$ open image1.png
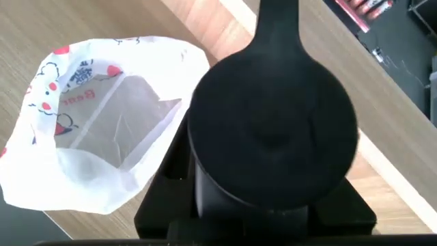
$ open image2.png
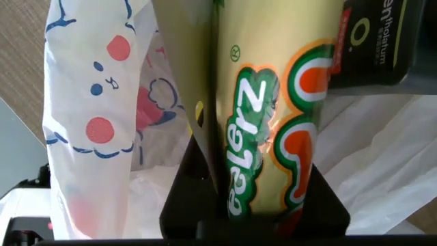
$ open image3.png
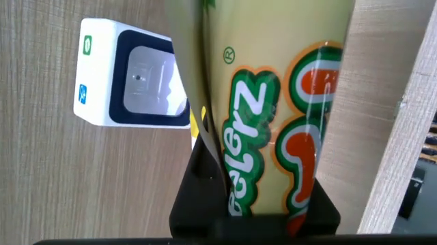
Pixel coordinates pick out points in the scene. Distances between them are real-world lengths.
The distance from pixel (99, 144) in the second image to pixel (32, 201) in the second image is 79.0 cm.
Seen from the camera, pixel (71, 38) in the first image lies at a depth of 38.6 cm.
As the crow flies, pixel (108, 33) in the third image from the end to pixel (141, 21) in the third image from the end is 7.0 cm.
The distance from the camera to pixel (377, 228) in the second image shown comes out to 14.8 cm.
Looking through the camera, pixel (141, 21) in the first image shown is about 45.3 cm away.
